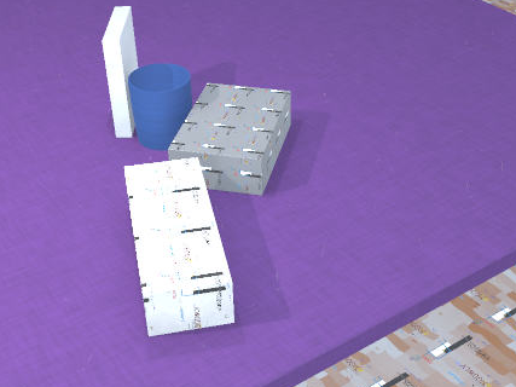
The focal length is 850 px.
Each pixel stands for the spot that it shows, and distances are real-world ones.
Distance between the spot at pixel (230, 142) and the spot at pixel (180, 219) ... 0.18 meters
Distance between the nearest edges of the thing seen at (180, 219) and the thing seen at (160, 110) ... 0.12 meters
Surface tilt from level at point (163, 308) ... 90 deg
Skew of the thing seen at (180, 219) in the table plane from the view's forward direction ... 11 deg
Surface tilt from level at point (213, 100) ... 0 deg
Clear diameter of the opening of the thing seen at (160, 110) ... 0.08 meters
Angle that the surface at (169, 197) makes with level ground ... 0 deg
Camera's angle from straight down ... 55 deg
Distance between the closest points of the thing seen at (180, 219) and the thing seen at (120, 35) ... 0.17 meters
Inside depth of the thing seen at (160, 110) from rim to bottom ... 0.09 meters
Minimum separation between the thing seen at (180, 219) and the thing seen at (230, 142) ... 0.02 meters
